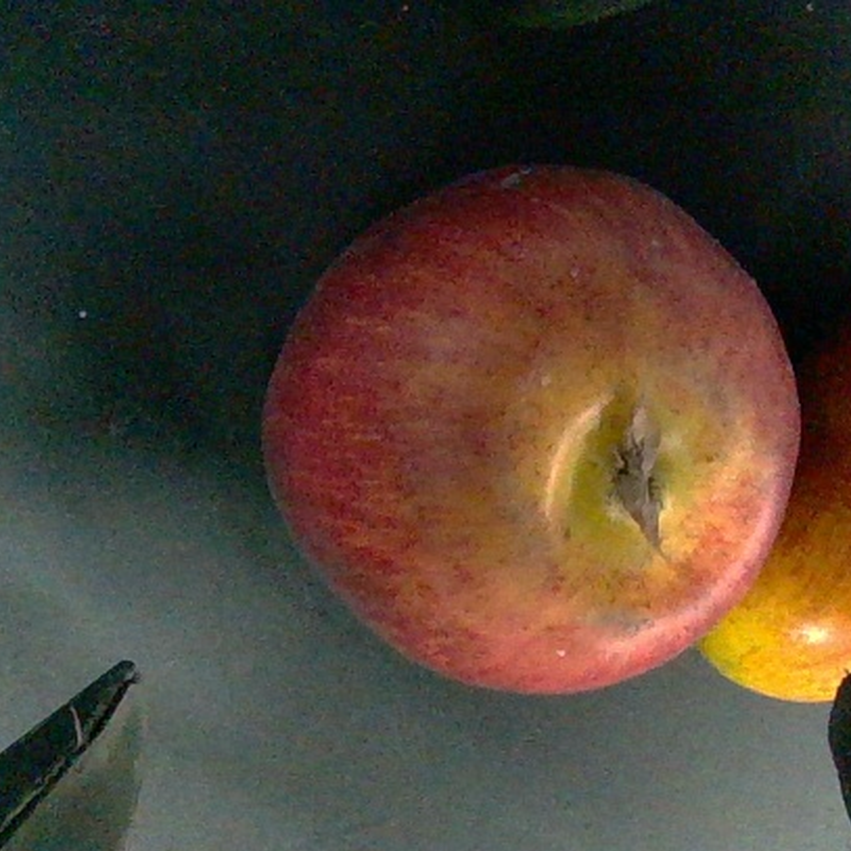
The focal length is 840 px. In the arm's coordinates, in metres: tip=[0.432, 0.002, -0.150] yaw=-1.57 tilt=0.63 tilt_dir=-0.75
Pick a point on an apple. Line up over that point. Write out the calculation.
Apple: pixel (534, 429)
Where the gripper would land: (435, 672)
Offset right in the picture ≈ 0.004 m
Offset up in the picture ≈ 0.033 m
Picture right, in the arm's axes = (cos(yaw), sin(yaw)) = (cos(-1.57), sin(-1.57)) = (0.001, -1.000)
Picture up, in the arm's axes = (-sin(yaw), cos(yaw)) = (1.000, 0.001)
Move = offset right × picture right + offset up × picture up = 0.004 × (0.001, -1.000) + 0.033 × (1.000, 0.001) = (0.033, -0.004) m
New position = tip + move = (0.432, 0.002) + (0.033, -0.004) = (0.465, -0.002) m
Distance to move = √(0.033² + (-0.004)²) = 0.033 m
Lined up to begin with (within 0.02 m)? 0.033 ≥ 0.02, so no
